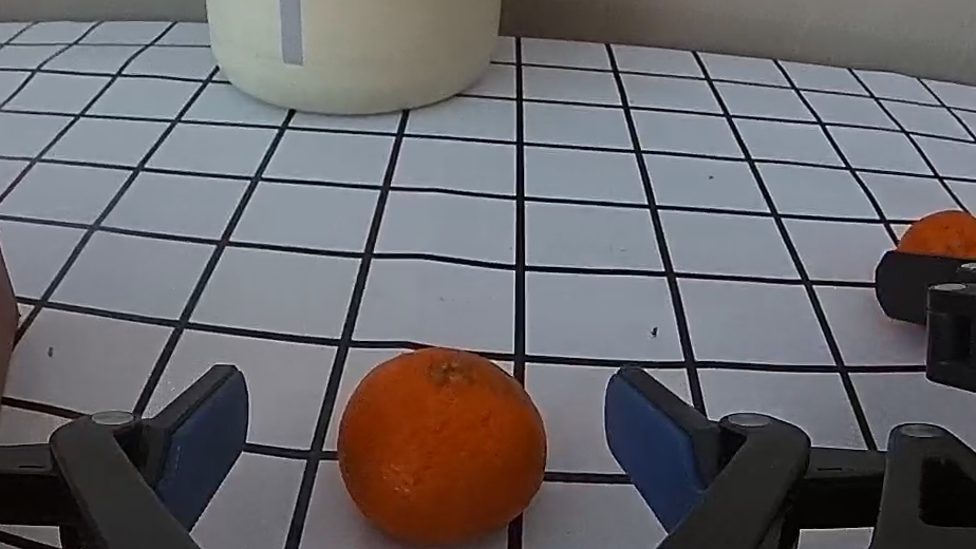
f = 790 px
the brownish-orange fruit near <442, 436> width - 0.042m
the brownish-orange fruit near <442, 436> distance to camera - 0.145m
